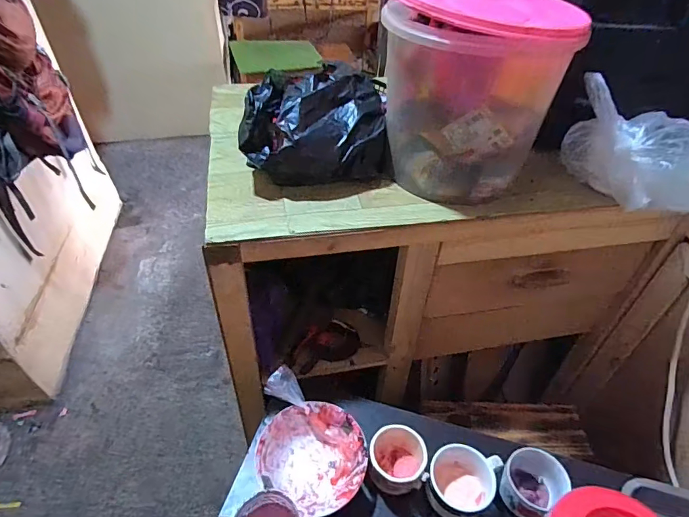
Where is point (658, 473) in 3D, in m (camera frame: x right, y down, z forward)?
(0.634, 0.434, 0.890)

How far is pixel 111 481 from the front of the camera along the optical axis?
4.532 ft

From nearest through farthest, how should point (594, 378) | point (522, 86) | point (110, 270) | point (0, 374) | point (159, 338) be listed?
point (522, 86)
point (594, 378)
point (0, 374)
point (159, 338)
point (110, 270)

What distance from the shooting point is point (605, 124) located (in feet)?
2.055

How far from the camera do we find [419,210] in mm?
643

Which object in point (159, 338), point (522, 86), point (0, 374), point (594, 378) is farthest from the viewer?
point (159, 338)

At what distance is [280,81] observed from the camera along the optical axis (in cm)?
66.6

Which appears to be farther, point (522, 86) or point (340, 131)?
point (340, 131)

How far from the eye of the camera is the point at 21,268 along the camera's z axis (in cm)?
147.5

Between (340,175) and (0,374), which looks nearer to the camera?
(340,175)

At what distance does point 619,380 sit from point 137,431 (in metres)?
1.431

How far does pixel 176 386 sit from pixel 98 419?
26.6 centimetres

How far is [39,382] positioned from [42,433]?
16.9 centimetres

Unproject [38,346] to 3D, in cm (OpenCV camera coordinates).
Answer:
(-106.9, 30.6, 153.9)

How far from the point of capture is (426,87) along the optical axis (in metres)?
0.572

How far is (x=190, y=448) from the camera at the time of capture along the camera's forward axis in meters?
1.421

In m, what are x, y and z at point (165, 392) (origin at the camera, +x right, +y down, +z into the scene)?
(-0.645, 0.480, 1.585)

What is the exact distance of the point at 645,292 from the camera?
0.841 meters

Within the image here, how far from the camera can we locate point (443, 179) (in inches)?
25.34

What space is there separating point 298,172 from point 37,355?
1.400 meters

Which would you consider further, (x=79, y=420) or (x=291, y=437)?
(x=79, y=420)

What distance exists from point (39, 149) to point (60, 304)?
0.588 metres

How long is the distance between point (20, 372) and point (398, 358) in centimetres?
135.3
